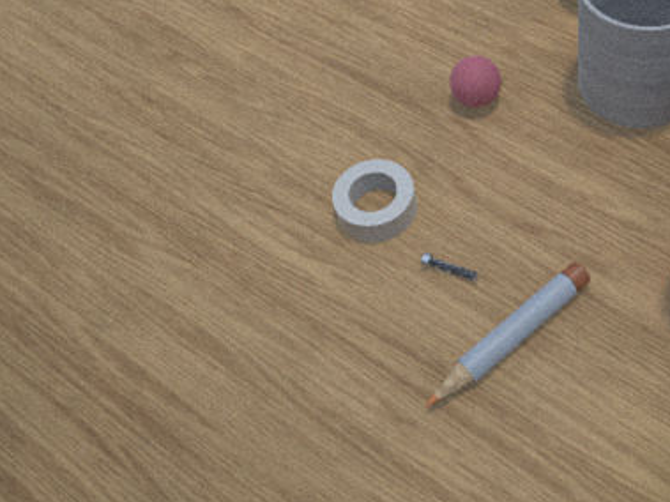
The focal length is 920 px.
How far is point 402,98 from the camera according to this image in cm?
66.9

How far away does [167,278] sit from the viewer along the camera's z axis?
2.059ft

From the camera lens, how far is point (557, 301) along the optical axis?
54.0 cm

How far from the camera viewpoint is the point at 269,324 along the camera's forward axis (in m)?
0.592

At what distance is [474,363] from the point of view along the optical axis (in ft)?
1.735

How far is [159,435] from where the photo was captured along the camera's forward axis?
0.568 meters
